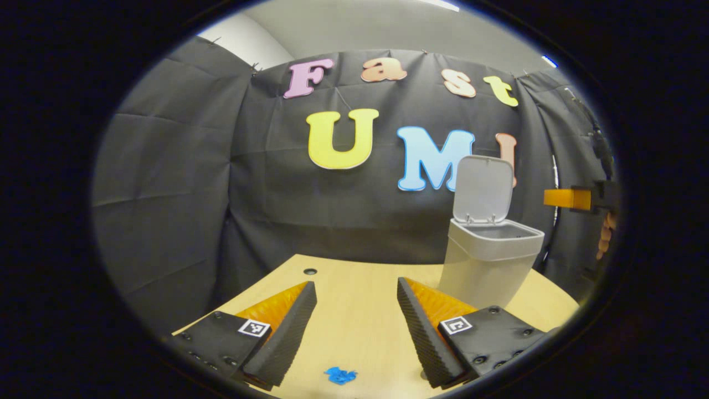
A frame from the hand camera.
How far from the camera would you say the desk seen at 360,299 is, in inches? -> 20.3 inches
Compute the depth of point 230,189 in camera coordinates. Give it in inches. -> 34.7 inches
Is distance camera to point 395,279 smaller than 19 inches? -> nope
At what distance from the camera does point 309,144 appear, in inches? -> 31.2 inches
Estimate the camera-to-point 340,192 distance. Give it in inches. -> 32.1 inches
